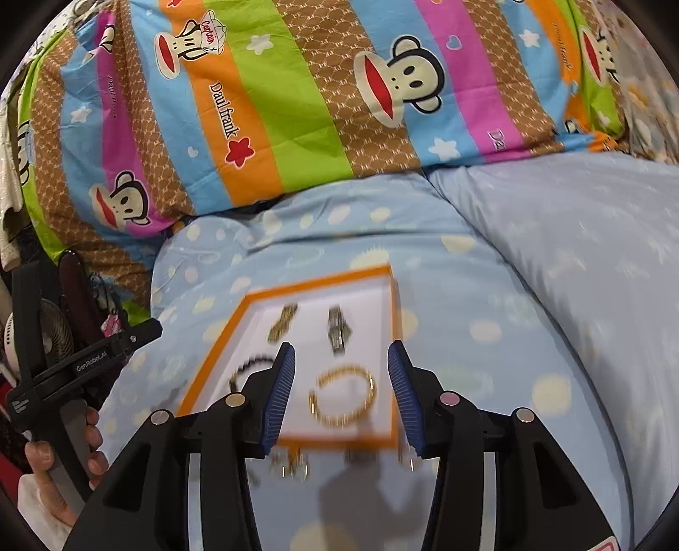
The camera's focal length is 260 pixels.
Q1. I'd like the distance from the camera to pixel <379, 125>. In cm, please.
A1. 46.5

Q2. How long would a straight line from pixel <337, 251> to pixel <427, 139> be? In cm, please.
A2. 32.5

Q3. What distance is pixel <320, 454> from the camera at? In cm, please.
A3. 16.8

